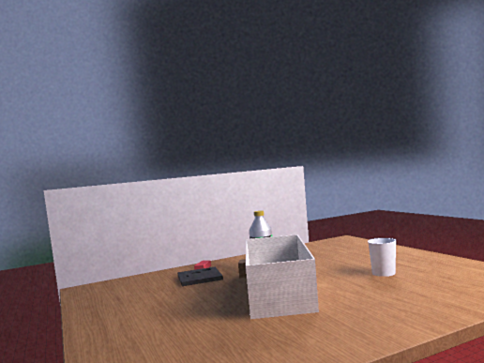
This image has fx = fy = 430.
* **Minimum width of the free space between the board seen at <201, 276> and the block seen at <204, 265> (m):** 0.013 m
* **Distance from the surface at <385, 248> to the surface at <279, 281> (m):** 0.354 m
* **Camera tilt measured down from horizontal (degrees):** 2°
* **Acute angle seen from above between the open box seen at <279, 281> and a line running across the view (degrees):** 89°
